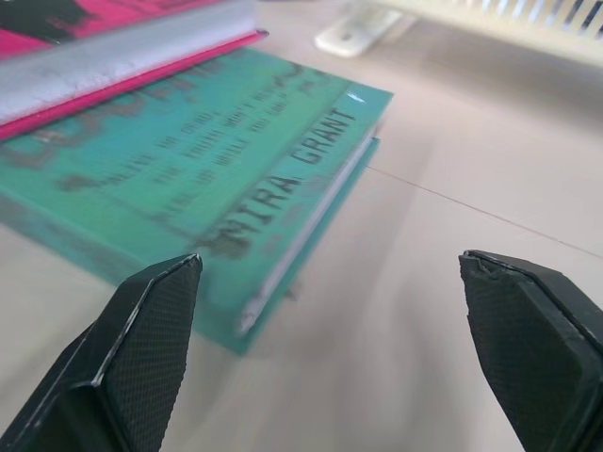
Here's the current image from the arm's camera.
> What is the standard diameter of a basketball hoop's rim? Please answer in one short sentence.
A standard basketball rim is 18 inches, or about 46 centimetres, in diameter.
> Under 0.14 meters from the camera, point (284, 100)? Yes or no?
No
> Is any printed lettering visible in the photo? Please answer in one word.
Yes
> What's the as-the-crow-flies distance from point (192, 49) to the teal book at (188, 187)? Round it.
Roughly 0.10 meters
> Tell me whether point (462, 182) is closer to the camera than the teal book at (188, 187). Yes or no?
No
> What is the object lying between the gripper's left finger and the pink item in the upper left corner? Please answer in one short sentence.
It is a teal hardcover book.
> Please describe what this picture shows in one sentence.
The picture shows a teal book bearing the name Mira Grant on a pale surface, with a pink-covered book at the upper left, part of a white slotted object at the upper right, and two dark gripper fingers in the foreground.
